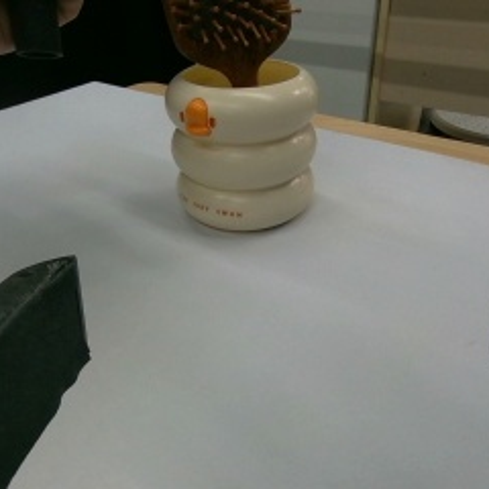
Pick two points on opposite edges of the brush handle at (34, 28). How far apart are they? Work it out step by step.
Physical size ≈ 2.2 cm
Endpoints: (14, 31), (58, 26)
Apparent size = √((58 − 14)² + (31 − 26)²) = 44 px
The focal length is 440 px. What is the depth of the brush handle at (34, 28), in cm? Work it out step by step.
Distance = focal length × physical size ÷ apparent size = 440 × 2.2 ÷ 44 = 22.0 cm
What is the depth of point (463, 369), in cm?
21.1
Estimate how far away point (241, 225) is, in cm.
30.3
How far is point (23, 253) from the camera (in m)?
0.303
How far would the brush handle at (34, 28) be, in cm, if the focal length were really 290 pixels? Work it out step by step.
Distance = focal length × physical size ÷ apparent size = 290 × 2.2 ÷ 44 = 14.5 cm
